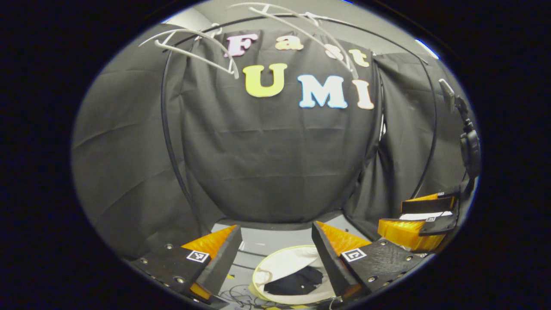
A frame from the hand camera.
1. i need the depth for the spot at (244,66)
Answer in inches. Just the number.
29.6
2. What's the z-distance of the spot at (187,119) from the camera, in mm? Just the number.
806
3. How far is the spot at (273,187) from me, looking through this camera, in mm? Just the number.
883
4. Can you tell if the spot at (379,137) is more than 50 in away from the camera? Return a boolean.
False
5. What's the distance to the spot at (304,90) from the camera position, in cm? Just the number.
77.0
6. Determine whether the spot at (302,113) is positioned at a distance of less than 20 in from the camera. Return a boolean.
False
